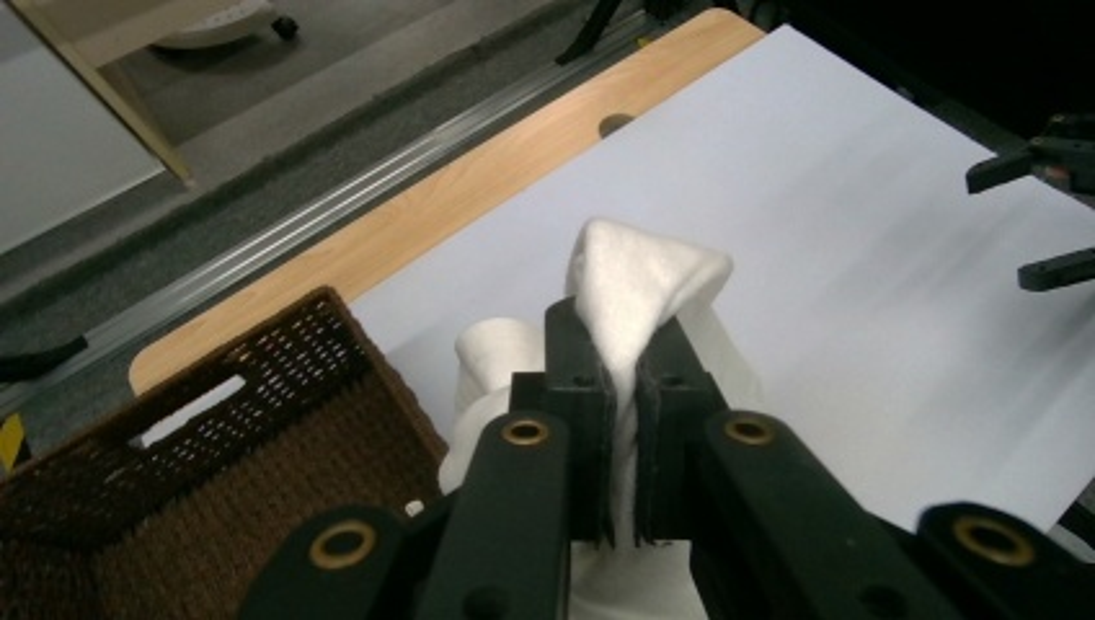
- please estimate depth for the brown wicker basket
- 40.2 centimeters
